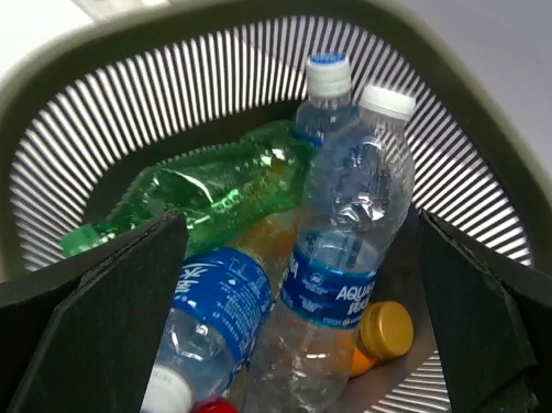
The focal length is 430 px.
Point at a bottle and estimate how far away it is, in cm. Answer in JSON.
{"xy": [364, 166], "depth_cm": 25.0}
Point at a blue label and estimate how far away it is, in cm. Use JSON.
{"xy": [332, 298], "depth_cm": 25.6}
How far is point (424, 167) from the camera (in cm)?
29.8
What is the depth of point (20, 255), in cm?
17.8
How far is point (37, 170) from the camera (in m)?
0.22
